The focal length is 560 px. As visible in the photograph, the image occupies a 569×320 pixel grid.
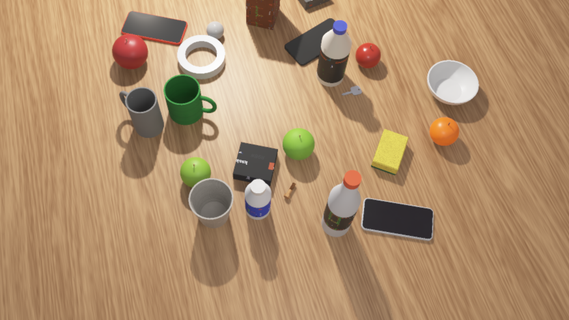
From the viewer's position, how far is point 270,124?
126.7 cm

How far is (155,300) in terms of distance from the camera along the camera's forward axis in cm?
108.0

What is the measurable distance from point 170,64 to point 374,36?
0.509m

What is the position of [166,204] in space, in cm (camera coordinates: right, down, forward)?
(-24.9, 9.4, 116.9)

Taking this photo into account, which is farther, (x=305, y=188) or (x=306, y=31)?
(x=306, y=31)

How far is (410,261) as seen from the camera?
3.741 ft

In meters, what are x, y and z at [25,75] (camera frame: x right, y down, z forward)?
(-0.605, -0.196, 1.293)

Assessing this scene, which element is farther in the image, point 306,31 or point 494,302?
point 306,31

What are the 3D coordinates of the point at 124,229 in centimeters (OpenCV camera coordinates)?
(-32.8, 14.2, 114.1)

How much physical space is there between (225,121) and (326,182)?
26.9cm

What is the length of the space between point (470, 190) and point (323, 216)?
341 millimetres

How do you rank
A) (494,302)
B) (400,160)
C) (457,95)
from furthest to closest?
(457,95)
(400,160)
(494,302)

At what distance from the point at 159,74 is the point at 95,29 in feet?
0.696

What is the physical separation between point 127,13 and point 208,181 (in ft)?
1.783

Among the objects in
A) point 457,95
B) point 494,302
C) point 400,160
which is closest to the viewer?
point 494,302

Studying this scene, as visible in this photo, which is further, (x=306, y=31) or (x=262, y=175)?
(x=306, y=31)

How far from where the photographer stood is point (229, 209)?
3.536ft

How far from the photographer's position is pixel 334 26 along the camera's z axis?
3.843 ft

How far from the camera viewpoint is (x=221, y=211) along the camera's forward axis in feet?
3.820

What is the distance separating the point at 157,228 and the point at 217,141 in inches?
9.28

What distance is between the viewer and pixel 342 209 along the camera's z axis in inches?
40.42

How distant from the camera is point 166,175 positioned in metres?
1.198

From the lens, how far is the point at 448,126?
1.219 metres
